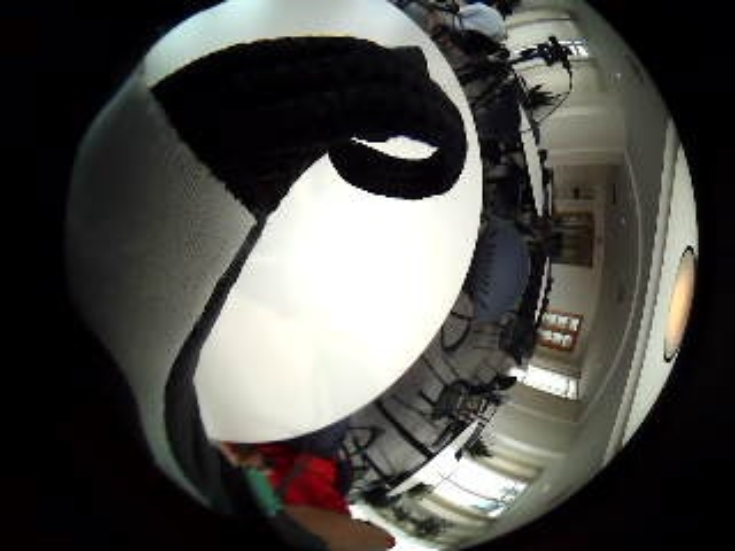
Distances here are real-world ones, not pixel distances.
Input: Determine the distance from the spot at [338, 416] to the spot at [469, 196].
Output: roughly 51.8 cm
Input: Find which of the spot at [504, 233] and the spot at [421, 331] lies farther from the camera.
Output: the spot at [504, 233]
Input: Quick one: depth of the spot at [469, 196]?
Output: roughly 34.3 cm
